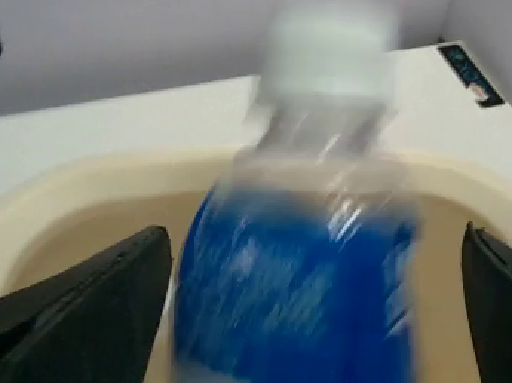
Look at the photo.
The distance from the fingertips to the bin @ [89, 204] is 9.8 centimetres.
